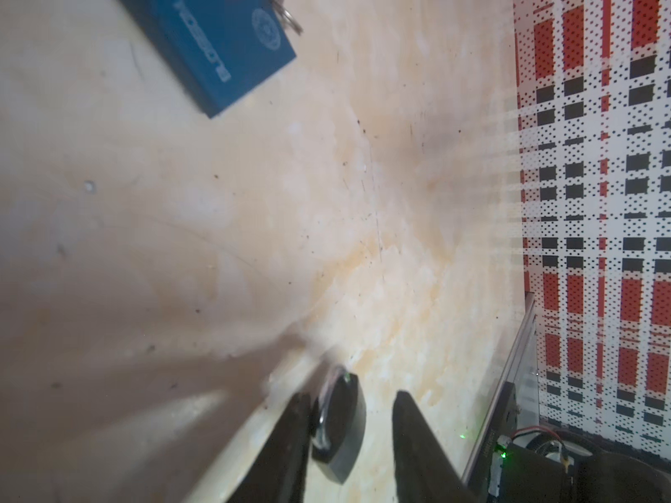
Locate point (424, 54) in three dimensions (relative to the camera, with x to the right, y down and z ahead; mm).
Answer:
(59, -122, 183)

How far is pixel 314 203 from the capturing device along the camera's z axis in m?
0.119

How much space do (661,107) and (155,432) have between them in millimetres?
565

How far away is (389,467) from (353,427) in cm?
7.8

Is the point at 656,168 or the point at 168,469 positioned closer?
the point at 168,469

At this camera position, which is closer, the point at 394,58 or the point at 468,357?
the point at 394,58

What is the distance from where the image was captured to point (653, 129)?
340mm

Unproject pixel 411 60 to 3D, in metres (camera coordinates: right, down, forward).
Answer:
(0.047, -0.110, 0.171)

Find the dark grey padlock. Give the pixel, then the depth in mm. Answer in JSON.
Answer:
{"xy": [341, 429], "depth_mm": 110}

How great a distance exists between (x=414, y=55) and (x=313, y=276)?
0.149m

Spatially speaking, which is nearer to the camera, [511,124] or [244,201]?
[244,201]

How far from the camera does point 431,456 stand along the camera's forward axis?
66 mm

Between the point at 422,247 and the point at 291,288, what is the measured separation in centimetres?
11.0

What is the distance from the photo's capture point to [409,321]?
178 mm

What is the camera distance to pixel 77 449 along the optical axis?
0.070m

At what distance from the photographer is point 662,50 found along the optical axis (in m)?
0.315

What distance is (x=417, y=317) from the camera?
185mm

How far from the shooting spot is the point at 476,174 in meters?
0.262
